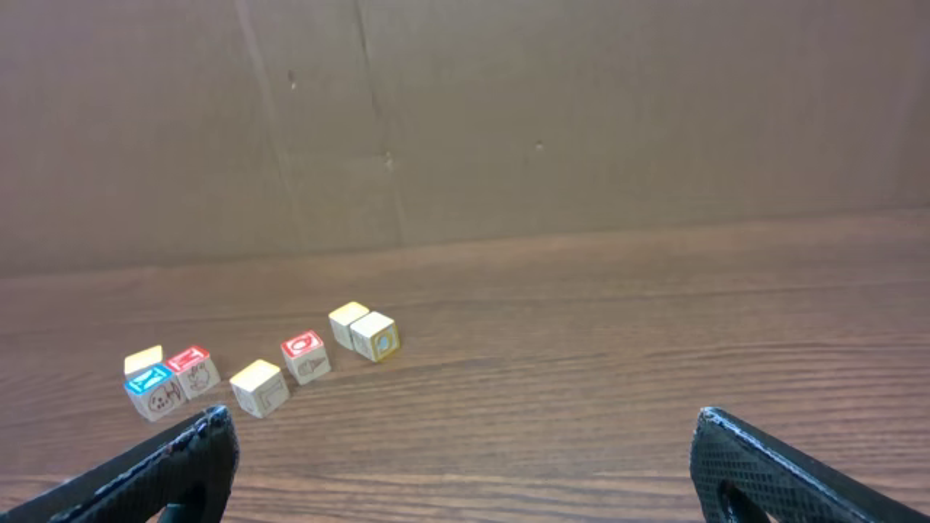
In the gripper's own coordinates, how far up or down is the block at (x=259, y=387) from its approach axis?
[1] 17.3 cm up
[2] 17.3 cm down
[2] 17.3 cm down
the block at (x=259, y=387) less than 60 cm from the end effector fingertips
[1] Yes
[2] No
[1] Yes
